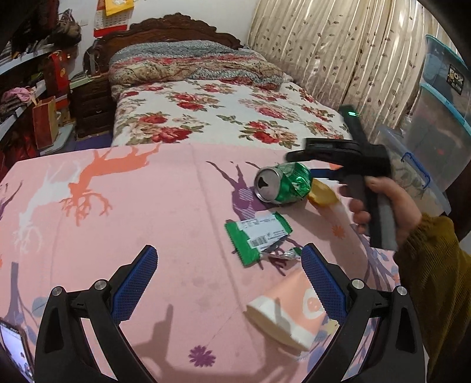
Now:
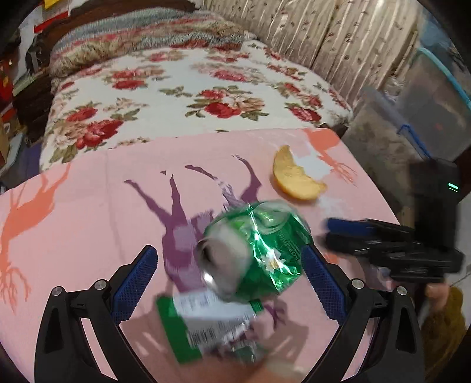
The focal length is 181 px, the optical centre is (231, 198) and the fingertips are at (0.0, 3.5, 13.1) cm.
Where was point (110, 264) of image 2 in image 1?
[197, 201]
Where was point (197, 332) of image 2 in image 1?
[254, 239]
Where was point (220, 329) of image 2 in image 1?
[267, 238]
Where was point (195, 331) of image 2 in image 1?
[251, 238]
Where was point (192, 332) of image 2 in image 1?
[251, 239]
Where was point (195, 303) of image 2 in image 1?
[251, 223]
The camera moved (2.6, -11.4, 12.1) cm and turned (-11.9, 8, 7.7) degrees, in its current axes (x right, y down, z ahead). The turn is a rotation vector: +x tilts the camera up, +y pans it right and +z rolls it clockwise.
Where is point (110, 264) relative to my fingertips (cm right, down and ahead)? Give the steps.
In image 1: (197, 201)
Lens distortion: too large to triangulate
Depth by eye: about 14.7 cm
Right of the camera: about -12.4 cm
Down from the camera: about 6.8 cm
Offset = (right, down, depth) - fingertips = (-12.4, 6.8, 14.7) - (0.0, 3.5, 13.1) = (-12.4, 3.3, 1.6) cm
Is that point where the fingertips would close? no
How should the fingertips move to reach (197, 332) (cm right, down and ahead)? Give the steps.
In image 1: (254, 239)
Lens distortion: too large to triangulate
Depth by eye: about 12.6 cm
Right of the camera: about -3.0 cm
Down from the camera: about 11.9 cm
Offset = (right, down, depth) - fingertips = (-3.0, 11.9, 12.6) - (0.0, 3.5, 13.1) = (-3.0, 8.4, -0.5) cm
Is that point where the fingertips would close? no
